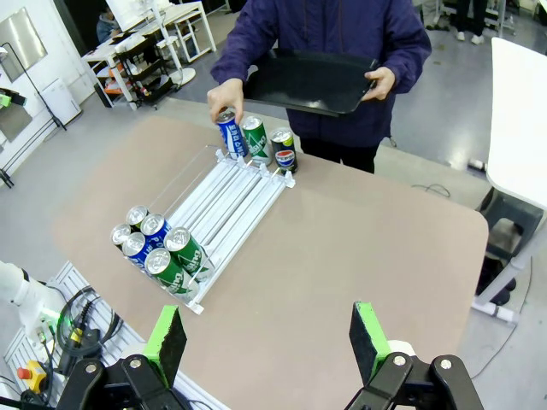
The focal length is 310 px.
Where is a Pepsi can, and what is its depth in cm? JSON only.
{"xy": [282, 137], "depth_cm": 69.2}
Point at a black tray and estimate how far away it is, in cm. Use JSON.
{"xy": [320, 83], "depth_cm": 69.4}
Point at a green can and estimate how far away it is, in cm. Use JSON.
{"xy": [253, 125], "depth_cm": 70.9}
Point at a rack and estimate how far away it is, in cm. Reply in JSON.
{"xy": [228, 194], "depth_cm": 76.5}
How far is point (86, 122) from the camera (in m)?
3.157
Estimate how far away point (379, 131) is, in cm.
91.6
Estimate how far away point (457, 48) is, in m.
2.716
